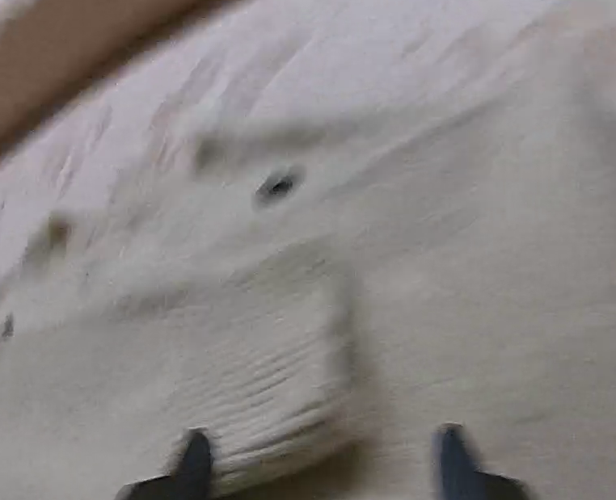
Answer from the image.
The camera sees the point at 296,455 at a depth of 6 inches.
The z-distance from the camera to the point at 503,362 is 6 inches.
The estimated depth of the point at 395,315 from the camera is 7 inches.
The z-distance from the camera to the point at 95,210 is 14 inches.
